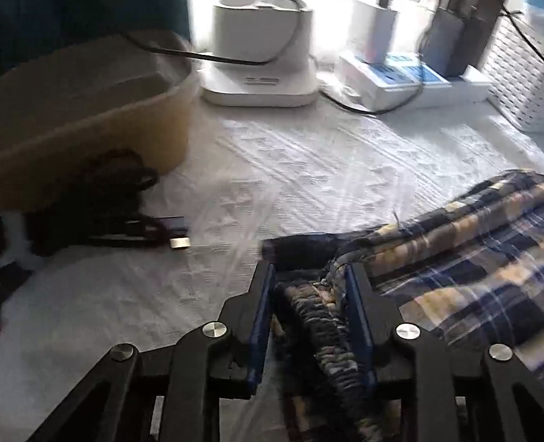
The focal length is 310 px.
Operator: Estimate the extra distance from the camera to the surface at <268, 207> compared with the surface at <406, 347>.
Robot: 109 mm
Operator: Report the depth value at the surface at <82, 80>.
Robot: 149 mm
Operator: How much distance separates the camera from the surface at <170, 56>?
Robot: 169 mm
